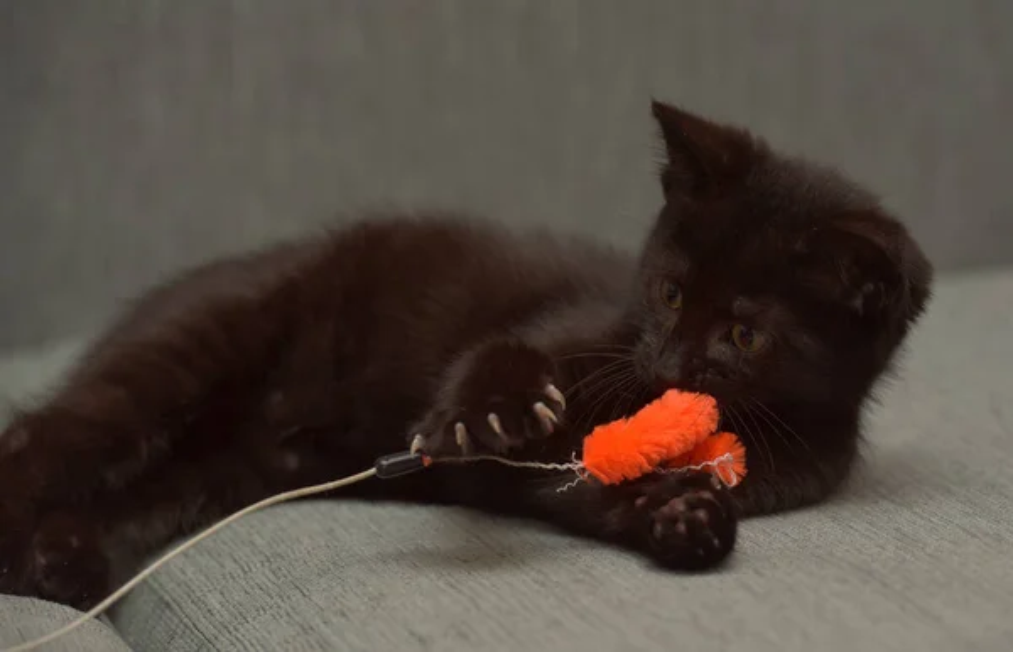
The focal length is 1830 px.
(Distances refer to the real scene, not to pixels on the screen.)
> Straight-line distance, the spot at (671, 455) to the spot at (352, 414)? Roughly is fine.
14cm
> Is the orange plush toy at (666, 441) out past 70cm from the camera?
Nope
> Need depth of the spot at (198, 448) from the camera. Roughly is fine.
62cm
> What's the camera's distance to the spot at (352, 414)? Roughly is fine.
62cm
